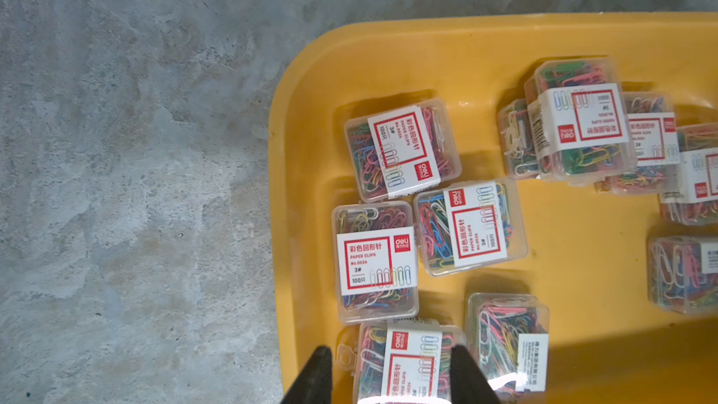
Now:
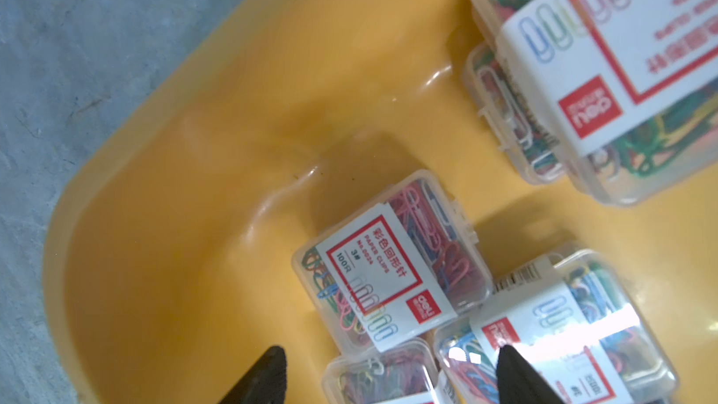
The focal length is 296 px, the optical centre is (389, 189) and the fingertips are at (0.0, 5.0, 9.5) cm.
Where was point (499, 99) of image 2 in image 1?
[517, 128]
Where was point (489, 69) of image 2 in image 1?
[518, 113]
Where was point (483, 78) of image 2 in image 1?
[512, 115]
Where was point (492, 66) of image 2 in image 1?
[520, 112]
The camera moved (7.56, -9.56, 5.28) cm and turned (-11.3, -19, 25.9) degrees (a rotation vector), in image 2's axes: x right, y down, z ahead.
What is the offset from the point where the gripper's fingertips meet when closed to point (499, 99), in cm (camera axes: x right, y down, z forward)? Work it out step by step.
Same point in image 1: (517, 128)
Lens distortion: small
Corrected for the turn = (517, 128) rotated by (11.3, 19, -25.9) degrees = (602, -52)
Parallax in y = -52 - 99 = -151 px
Pixels from centre = -52 - 189 = -241 px
Depth = (focal length · move down - pixels from centre · move ahead) / parallax = (296 · (-9.56) - (-241) · 5.28) / (-151) = (-2829.76 - (-1272.48)) / (-151) = -1557.28 / (-151) = 10.3 cm
Right of the camera ≈ 3.8 cm
Down from the camera ≈ -2.9 cm
Offset = (right, down, depth) - fingertips = (3.8, -2.9, 10.3) - (0.0, 5.0, 9.5) = (3.8, -7.9, 0.8) cm
Would closing now pinch that exact spot? no
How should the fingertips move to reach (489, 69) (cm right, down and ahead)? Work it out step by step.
Same point in image 1: (518, 113)
Lens distortion: small
Corrected for the turn = (518, 113) rotated by (11.3, 19, -25.9) degrees = (596, -72)
Parallax in y = -72 - 69 = -141 px
Pixels from centre = -72 - 189 = -261 px
Depth = (focal length · move down - pixels from centre · move ahead) / parallax = (296 · (-9.56) - (-261) · 5.28) / (-141) = (-2829.76 - (-1378.08)) / (-141) = -1451.68 / (-141) = 10.3 cm
Right of the camera ≈ 3.5 cm
Down from the camera ≈ -3.9 cm
Offset = (right, down, depth) - fingertips = (3.5, -3.9, 10.3) - (0.0, 5.0, 9.5) = (3.5, -8.9, 0.8) cm
Would closing now pinch that exact spot? no
